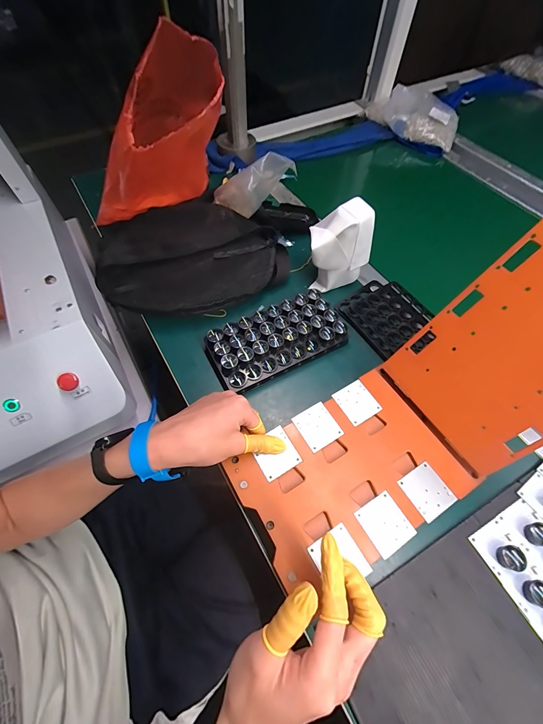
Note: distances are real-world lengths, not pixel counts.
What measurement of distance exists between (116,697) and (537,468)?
0.573 metres

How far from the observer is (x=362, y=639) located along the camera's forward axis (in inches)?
8.16

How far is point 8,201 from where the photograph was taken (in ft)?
2.080

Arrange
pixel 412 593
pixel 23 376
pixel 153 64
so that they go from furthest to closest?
1. pixel 23 376
2. pixel 153 64
3. pixel 412 593

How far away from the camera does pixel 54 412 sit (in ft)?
1.630

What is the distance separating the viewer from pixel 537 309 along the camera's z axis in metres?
0.290

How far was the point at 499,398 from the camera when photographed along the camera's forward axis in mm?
312

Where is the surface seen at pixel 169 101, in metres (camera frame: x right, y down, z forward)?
(-0.167, -0.426, 0.495)

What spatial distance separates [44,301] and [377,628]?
614 mm

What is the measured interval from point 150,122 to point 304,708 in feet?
2.426

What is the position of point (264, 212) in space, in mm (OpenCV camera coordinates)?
(-14, -282, 568)

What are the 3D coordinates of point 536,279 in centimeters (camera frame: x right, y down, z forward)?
(25.2, -7.8, 28.8)

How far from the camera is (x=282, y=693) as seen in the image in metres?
0.195

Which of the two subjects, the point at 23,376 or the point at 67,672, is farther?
the point at 23,376

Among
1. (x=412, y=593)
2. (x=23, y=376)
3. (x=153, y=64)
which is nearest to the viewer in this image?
(x=412, y=593)

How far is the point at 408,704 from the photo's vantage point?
0.876 feet

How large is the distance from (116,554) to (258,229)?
1.774ft

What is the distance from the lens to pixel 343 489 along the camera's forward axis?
0.328 metres

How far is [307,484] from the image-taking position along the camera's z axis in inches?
12.97

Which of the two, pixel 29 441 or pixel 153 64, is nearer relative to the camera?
pixel 153 64

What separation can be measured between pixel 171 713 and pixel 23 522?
0.293 meters

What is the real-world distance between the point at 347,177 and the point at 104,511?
1.119m

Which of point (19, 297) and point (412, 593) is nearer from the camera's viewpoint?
point (412, 593)
